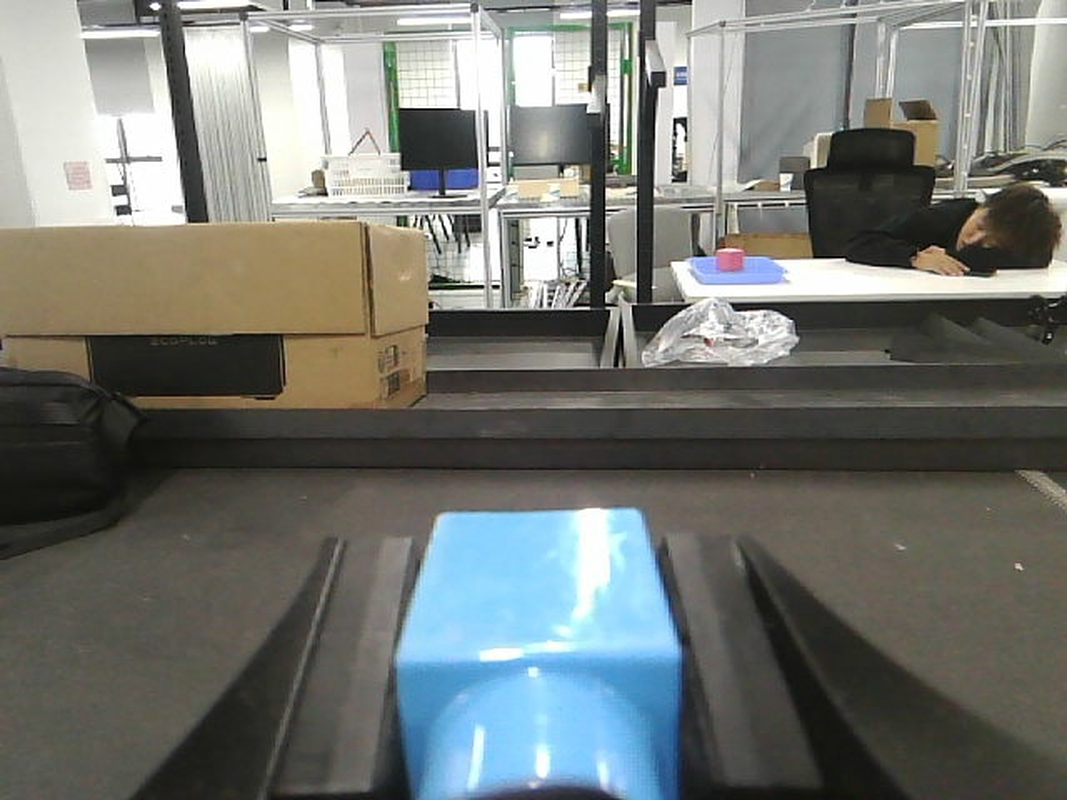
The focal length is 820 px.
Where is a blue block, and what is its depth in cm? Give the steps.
Pixel: (537, 644)
Endpoints: (395, 654), (682, 654)
Size in pixels = 682 - 395 = 287 px
Real size ≈ 2.8 cm
Distance from the camera = focal length × real size / size in pixels = 820 × 2.8 / 287 = 8.0 cm
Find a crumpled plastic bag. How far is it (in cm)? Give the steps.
Pixel: (719, 334)
Endpoints: (657, 332), (796, 332)
Size in pixels = 796 - 657 = 139 px
Real size ≈ 26.1 cm
Distance from the camera = focal length × real size / size in pixels = 820 × 26.1 / 139 = 154.0 cm
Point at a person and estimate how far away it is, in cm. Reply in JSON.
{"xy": [984, 227], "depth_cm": 214.9}
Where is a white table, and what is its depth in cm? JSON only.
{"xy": [832, 280], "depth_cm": 206.9}
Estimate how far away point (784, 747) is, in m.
0.073
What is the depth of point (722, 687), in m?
0.080
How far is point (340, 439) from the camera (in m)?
0.967
